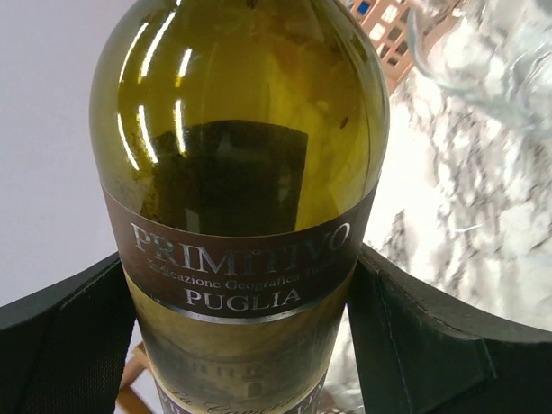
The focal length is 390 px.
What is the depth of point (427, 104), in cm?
41.8
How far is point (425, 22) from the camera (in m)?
0.233
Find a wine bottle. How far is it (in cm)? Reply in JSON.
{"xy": [239, 108], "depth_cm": 6.7}
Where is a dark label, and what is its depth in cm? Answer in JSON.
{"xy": [226, 279], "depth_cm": 8.2}
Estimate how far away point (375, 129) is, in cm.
8.0
